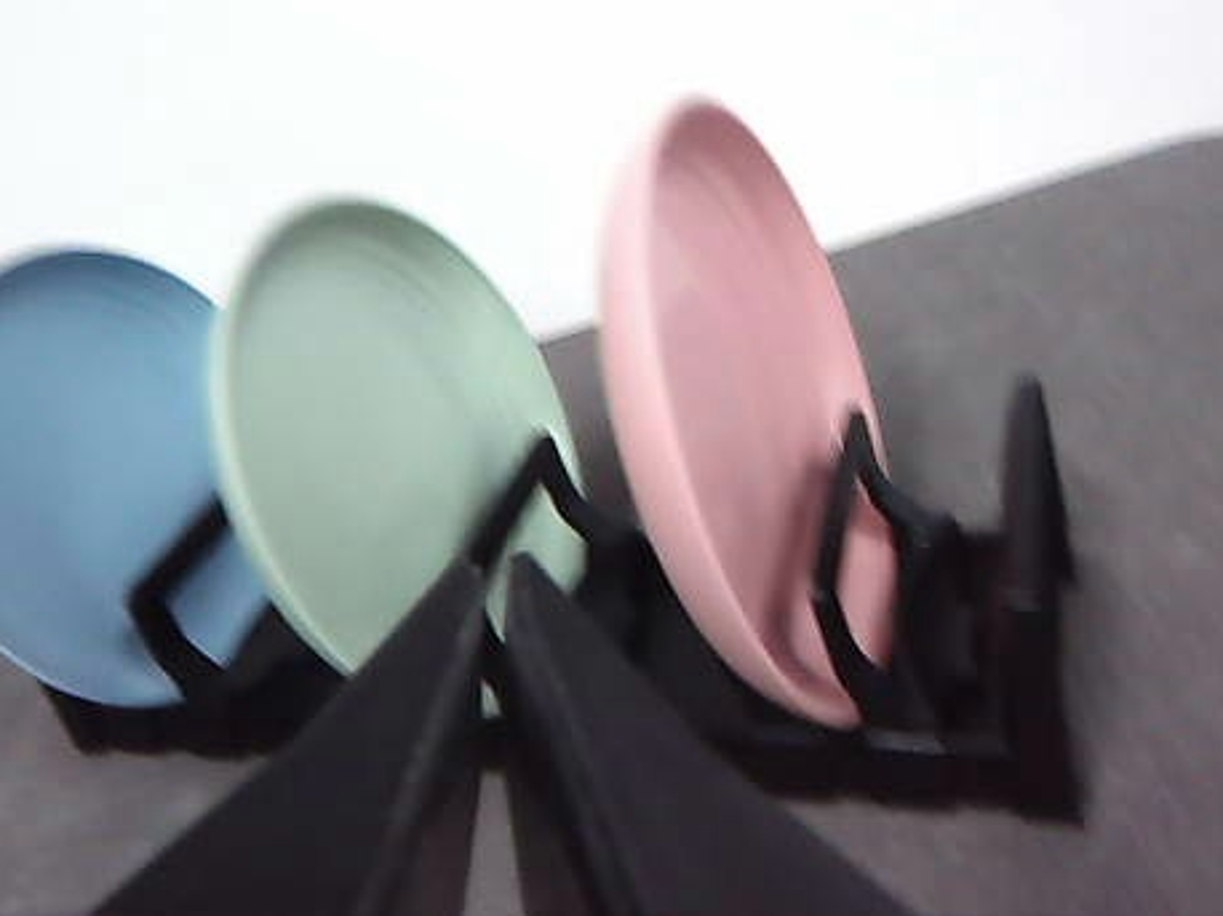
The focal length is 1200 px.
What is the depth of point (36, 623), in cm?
47.8
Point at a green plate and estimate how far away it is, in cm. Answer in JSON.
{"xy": [385, 393], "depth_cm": 48.4}
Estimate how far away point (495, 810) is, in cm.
42.6
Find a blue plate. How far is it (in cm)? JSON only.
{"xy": [57, 444], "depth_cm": 52.5}
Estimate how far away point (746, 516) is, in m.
0.410
